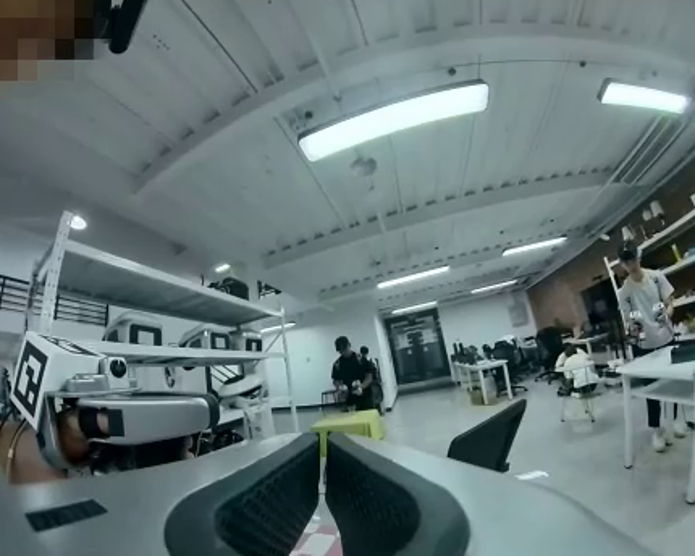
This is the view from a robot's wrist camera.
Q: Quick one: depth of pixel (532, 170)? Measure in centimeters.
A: 253.2 cm.
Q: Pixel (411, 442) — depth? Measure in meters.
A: 2.966 m.
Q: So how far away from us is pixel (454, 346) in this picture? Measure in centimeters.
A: 510.4 cm.
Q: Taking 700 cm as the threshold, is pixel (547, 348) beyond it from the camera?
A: No.
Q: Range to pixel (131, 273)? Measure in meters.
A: 1.022 m.
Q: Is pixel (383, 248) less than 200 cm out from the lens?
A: No.
